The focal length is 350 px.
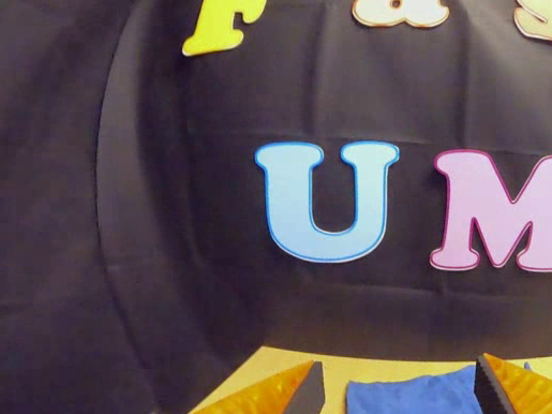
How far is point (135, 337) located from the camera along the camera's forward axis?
2.714 feet

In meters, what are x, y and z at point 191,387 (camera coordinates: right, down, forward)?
(-0.316, 0.612, 0.921)

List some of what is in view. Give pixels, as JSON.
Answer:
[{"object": "black cloth wall", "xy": [29, 196]}]

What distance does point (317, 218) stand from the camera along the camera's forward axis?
2.329 feet

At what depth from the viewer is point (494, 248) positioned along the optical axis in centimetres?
57.6

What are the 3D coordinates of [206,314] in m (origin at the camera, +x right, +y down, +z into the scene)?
(-0.210, 0.326, 0.903)

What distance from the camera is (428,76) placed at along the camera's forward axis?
22.96 inches

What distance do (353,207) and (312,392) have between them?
1.891 feet

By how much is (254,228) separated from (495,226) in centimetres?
52.3

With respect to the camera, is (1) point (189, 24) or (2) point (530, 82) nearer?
(2) point (530, 82)

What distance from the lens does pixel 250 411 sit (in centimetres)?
9.5

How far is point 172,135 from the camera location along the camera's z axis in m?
0.843

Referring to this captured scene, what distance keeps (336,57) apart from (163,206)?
581 millimetres

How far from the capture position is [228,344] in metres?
0.893

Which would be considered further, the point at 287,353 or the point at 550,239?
the point at 287,353

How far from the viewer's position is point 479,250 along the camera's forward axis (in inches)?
23.43

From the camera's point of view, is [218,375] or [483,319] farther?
[218,375]

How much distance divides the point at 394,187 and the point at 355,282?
0.250 metres
